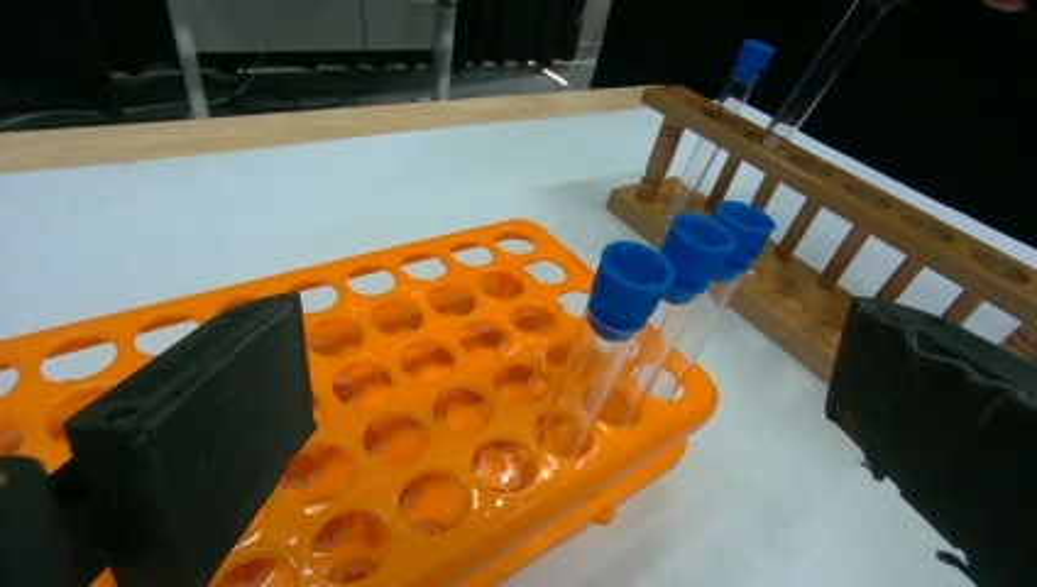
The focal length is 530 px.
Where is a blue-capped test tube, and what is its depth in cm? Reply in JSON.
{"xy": [632, 284], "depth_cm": 11.1}
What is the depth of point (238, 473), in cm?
6.7
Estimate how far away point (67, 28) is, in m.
1.222
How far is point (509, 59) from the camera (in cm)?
244.3
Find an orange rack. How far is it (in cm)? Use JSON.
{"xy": [421, 497], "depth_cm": 14.4}
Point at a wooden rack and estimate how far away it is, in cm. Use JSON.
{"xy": [793, 299], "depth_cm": 30.2}
